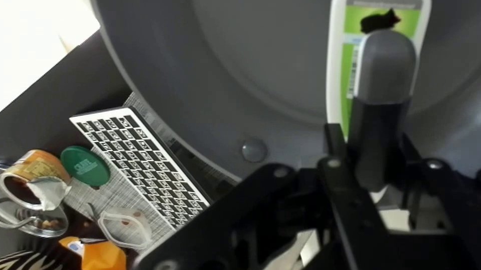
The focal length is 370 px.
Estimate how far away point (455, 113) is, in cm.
19.8
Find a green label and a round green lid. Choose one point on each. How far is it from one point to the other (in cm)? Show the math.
Green label: pixel (366, 5), depth ≈ 14.4 cm
Round green lid: pixel (86, 167), depth ≈ 64.5 cm
Difference across the image ≈ 41.8 cm
Depth difference = 64.5 - 14.4 = 50.1 cm
Total distance = √(difference across the image² + depth difference²) = √(41.8² + 50.1²) = 65.2 cm
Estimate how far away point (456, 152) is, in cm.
19.5
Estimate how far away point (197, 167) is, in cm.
52.2
